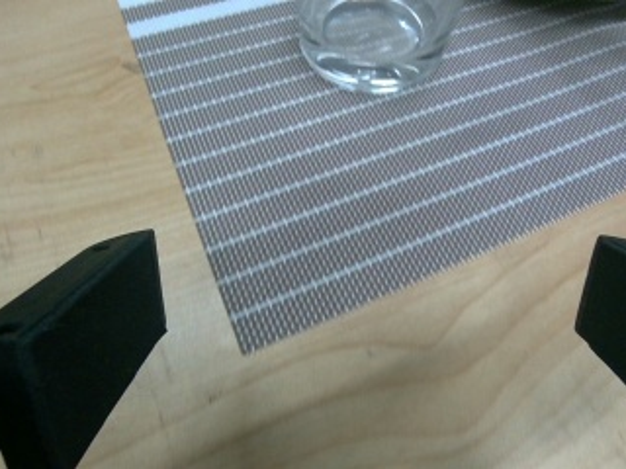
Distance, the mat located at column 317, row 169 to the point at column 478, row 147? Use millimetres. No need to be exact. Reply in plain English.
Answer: distance from the mat located at column 317, row 169 to the point at column 478, row 147 is roughly 64 millimetres
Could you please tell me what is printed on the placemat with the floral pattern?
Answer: The placemat doesn't have a floral pattern; it has light stripes.
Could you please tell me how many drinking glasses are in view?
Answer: Just one
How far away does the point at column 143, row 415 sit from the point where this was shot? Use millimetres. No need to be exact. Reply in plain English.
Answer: The estimated depth of the point at column 143, row 415 from the camera is 123 millimetres.
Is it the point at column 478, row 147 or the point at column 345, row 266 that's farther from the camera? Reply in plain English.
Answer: Between the point at column 478, row 147 and the point at column 345, row 266, the object deeper in the scene is the point at column 478, row 147.
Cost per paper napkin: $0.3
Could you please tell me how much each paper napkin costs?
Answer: $0.3
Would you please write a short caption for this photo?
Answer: Tabletop scene viewed from a robot gripper
